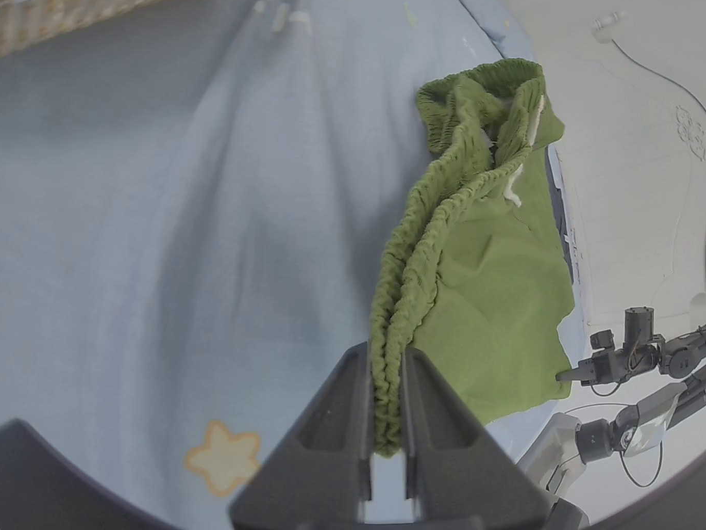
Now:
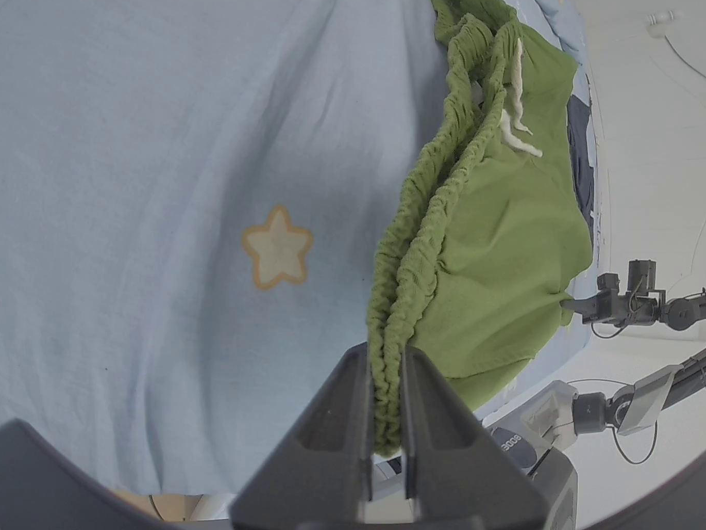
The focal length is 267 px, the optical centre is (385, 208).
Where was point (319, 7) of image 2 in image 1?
[210, 141]
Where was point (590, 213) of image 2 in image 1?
[565, 238]
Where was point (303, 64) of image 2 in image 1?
[198, 238]
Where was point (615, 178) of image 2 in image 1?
[582, 191]
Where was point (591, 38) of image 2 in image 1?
[539, 54]
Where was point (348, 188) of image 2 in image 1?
[287, 371]
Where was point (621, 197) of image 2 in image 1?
[591, 209]
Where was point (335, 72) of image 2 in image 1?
[244, 232]
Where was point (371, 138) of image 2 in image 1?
[304, 300]
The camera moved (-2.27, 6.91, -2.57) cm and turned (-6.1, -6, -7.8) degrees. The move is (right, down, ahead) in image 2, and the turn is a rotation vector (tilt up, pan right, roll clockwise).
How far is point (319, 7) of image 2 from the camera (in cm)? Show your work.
In image 1: (210, 141)
Lens distortion: too large to triangulate
Depth ≈ 13.5 cm
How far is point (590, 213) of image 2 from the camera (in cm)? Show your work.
In image 1: (565, 238)
Lens distortion: too large to triangulate
Depth ≈ 58.6 cm
